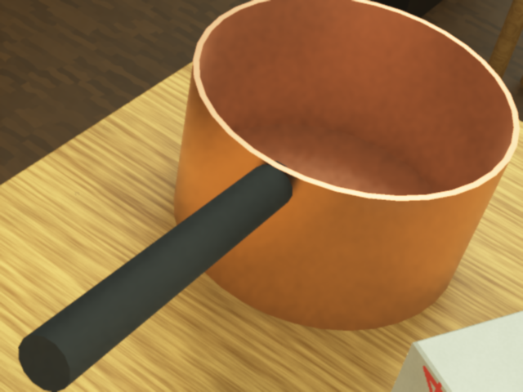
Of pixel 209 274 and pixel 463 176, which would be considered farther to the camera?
pixel 463 176

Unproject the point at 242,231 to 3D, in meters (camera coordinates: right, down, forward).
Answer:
(-0.008, 0.015, 0.453)

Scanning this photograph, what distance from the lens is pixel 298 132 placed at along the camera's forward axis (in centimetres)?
65.9

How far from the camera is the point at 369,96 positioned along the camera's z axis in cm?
64.7

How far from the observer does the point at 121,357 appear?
20.19 inches

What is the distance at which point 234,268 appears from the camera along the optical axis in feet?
1.78

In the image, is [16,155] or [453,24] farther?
[453,24]

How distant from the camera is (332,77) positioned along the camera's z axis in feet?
2.11

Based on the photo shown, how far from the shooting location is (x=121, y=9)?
6.378ft

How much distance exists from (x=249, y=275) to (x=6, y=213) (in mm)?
136

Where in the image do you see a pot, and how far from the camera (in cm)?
(327, 125), 66.6 cm

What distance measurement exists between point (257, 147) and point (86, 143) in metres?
0.10

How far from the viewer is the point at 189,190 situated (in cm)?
55.3

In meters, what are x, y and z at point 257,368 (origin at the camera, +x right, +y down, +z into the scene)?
(-0.002, 0.084, 0.523)

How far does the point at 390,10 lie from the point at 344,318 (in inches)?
7.16

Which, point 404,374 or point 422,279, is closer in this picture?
point 404,374

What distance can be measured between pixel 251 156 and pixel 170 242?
9.0cm

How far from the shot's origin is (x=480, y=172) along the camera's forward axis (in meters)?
0.59
